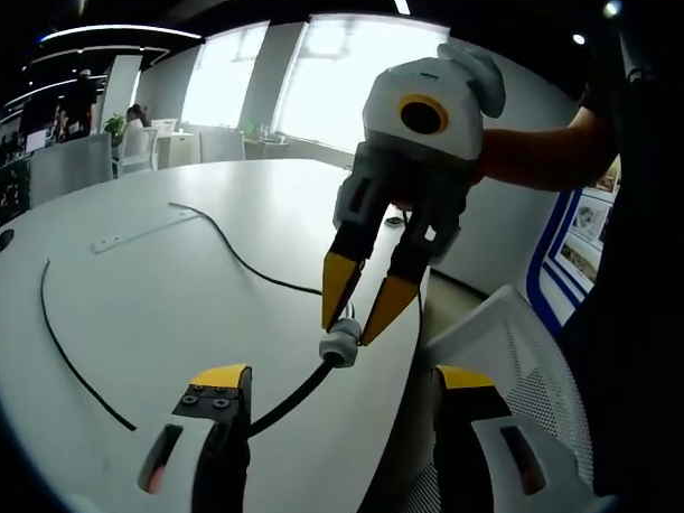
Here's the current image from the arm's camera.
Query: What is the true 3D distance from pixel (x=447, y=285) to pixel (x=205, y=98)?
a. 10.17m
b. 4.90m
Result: b
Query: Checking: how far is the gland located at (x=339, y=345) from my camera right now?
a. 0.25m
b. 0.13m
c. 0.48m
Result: b
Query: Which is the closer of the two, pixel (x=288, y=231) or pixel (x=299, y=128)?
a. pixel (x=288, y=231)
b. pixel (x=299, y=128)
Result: a
